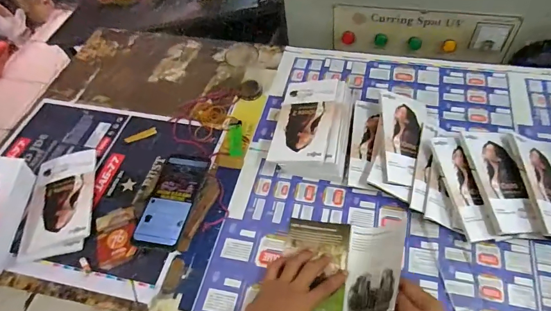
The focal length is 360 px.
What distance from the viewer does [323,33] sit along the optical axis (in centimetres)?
82.2

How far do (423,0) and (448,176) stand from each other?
400 mm

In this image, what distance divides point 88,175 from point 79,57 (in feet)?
1.086

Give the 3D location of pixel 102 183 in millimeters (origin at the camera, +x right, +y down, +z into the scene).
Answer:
(-303, 49, 667)

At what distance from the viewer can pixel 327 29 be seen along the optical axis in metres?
0.815

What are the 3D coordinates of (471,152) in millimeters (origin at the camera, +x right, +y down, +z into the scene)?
(322, -5, 556)

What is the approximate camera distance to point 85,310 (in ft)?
4.234

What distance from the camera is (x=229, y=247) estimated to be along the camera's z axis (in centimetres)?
57.3

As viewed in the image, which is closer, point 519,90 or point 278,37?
point 519,90

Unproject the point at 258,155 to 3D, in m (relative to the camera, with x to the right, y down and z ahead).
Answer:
(-0.028, -0.001, 0.668)

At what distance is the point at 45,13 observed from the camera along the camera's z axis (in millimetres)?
2235

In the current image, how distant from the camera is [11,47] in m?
2.013

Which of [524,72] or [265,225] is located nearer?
[265,225]

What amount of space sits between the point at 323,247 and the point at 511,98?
48.4cm

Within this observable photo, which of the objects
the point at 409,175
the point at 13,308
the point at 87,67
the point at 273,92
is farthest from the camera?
the point at 13,308

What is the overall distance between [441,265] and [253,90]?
47.7 centimetres

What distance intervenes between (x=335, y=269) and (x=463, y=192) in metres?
0.233

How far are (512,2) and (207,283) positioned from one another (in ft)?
2.550

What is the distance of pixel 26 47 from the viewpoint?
2.091m

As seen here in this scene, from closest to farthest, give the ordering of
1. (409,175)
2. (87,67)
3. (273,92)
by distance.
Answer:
(409,175) → (273,92) → (87,67)

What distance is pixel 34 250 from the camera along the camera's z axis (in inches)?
23.73

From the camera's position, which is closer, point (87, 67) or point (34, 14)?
point (87, 67)

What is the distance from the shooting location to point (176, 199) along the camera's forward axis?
0.572 meters
